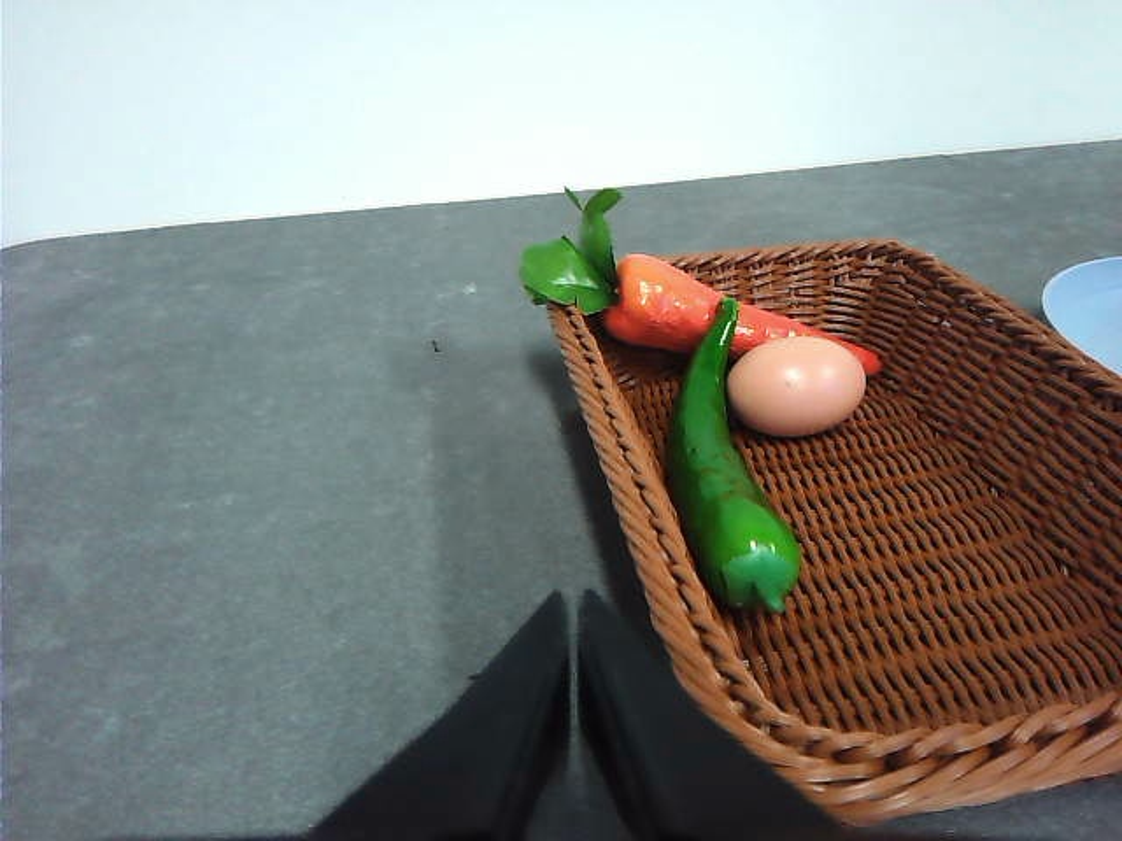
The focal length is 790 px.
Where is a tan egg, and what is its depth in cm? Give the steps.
Location: (798, 388)
Opposite edges: (728, 386), (865, 386)
Size in pixels = 865 − 728 = 137 px
Real size ≈ 5.8 cm
Depth = focal length × real size ÷ size in pixels = 790 × 5.8 ÷ 137 = 33.4 cm
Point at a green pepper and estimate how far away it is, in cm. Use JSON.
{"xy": [717, 475], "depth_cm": 28.9}
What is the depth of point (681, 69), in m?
0.713
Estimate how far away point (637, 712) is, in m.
0.085
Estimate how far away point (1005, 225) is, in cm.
62.7
